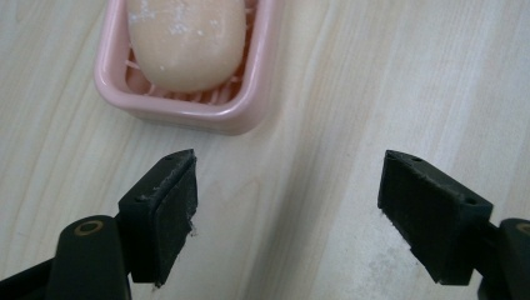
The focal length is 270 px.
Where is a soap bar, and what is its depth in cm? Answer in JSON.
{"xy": [186, 33], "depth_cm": 12.0}
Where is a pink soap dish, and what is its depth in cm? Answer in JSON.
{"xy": [225, 109], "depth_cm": 12.8}
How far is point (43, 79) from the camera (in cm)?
17.3
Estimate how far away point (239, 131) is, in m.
0.152
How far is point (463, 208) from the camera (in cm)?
6.5
